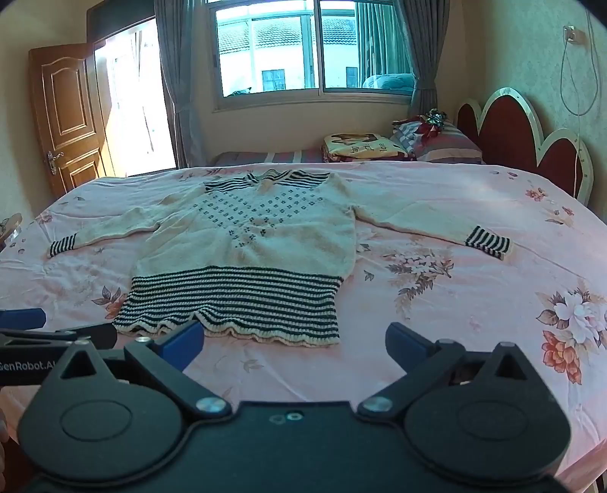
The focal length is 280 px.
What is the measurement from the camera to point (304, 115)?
6.488ft

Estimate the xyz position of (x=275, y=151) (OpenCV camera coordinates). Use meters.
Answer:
(-0.167, -0.845, 2.120)

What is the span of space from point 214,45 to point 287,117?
0.874 meters

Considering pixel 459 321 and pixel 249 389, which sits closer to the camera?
pixel 249 389

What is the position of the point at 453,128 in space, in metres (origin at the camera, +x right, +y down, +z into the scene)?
(1.000, -0.824, 1.462)

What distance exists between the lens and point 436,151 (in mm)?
1372

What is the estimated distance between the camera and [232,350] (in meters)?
0.288

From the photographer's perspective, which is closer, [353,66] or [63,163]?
[63,163]

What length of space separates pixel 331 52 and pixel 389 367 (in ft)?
8.738

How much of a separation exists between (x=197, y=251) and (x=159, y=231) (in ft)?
0.436

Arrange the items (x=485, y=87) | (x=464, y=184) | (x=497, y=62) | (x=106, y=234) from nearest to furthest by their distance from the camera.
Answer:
1. (x=106, y=234)
2. (x=464, y=184)
3. (x=497, y=62)
4. (x=485, y=87)

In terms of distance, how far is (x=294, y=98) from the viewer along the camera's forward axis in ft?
6.358

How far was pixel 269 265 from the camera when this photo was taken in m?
0.405

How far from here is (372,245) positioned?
442 mm

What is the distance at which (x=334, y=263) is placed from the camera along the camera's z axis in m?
0.400

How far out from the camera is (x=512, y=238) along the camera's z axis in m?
0.425

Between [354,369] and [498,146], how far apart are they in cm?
182.1

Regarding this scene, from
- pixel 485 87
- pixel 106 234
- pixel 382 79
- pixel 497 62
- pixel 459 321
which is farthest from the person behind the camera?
pixel 382 79

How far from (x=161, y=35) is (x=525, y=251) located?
94.75 inches

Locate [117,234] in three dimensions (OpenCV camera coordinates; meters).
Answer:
(-0.386, -0.052, 0.521)

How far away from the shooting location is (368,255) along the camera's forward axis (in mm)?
422

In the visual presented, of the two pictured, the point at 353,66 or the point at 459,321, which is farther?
the point at 353,66

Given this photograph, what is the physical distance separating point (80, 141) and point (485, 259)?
2.697m
